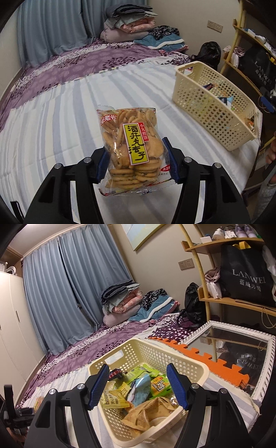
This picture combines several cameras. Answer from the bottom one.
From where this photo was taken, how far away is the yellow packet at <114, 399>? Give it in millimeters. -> Looks like 184 millimeters.
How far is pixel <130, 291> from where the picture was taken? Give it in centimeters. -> Approximately 128.6 centimeters.
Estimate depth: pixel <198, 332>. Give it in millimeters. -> Maybe 458 millimeters.
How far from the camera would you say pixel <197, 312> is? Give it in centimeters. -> Close to 67.0 centimeters.
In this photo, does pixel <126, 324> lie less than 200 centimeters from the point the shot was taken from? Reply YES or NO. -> YES
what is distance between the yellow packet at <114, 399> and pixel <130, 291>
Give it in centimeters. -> approx 131.9 centimeters
